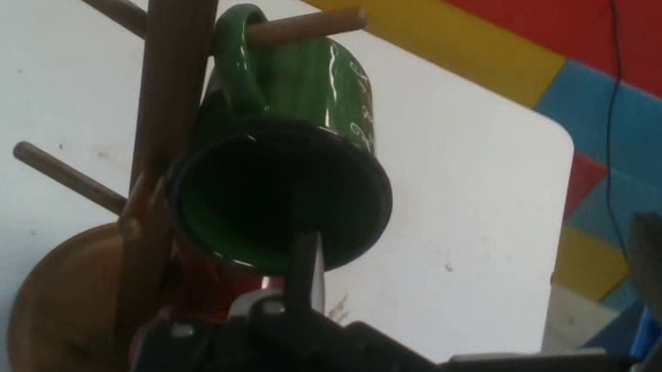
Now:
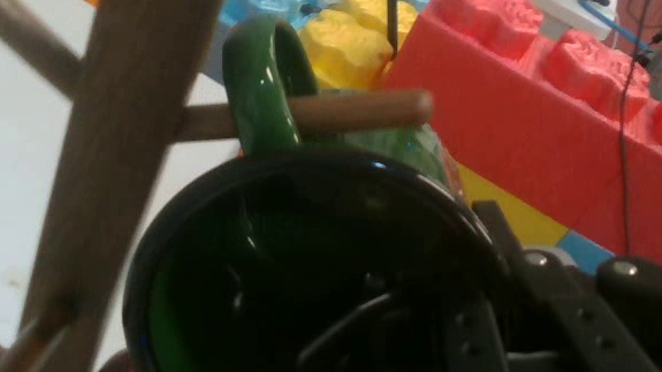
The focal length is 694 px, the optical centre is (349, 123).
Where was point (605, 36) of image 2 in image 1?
out of view
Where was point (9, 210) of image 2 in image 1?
[84, 101]
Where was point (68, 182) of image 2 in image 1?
[148, 90]
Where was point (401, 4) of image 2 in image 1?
out of view
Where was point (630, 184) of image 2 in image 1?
[618, 11]
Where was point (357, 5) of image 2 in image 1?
out of view
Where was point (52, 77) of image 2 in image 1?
[127, 28]
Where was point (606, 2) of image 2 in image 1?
out of view
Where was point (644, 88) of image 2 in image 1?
out of view
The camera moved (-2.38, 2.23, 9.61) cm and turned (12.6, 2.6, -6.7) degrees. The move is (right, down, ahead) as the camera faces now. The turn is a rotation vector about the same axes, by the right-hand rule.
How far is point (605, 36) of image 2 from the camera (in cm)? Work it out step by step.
In image 1: out of view, so can't triangulate
Depth ≈ 126.9 cm
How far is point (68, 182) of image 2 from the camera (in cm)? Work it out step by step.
In image 1: (148, 90)
Lens distortion: small
Corrected for the turn = (148, 90) rotated by (-12.6, -2.6, 6.7) degrees = (107, 218)
Parallax in x = 107 - 68 = 39 px
Pixels from centre = 107 - 349 = -242 px
Depth = (focal length · move right - pixels from centre · move ahead) / parallax = (694 · (-2.38) - (-242) · 9.61) / 39 = (-1651.72 - (-2325.62)) / 39 = 673.9 / 39 = 17.3 cm
